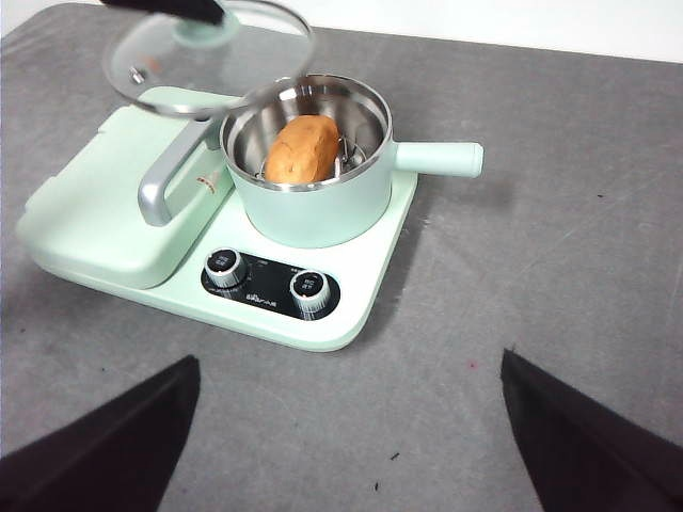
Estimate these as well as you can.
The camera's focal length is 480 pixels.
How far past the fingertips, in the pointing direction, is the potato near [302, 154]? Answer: 12.7 inches
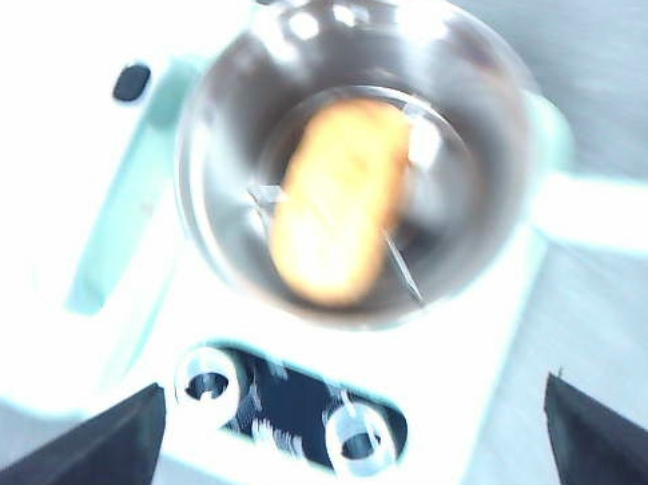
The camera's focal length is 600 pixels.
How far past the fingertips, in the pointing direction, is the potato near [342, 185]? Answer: 5.8 inches
